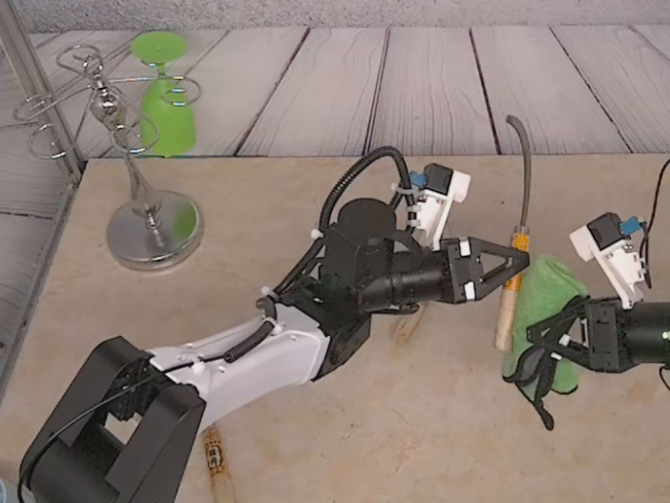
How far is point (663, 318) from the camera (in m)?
0.65
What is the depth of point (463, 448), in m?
0.92
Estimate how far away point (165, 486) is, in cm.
49.4
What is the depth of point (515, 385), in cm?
76.5
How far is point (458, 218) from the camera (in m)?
0.75
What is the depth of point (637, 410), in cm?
94.5
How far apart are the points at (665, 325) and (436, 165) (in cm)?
27.4
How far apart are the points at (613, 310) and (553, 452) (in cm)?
33.7
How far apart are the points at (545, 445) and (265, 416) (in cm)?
36.1
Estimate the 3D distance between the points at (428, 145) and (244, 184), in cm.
32.1
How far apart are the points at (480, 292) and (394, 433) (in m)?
0.29
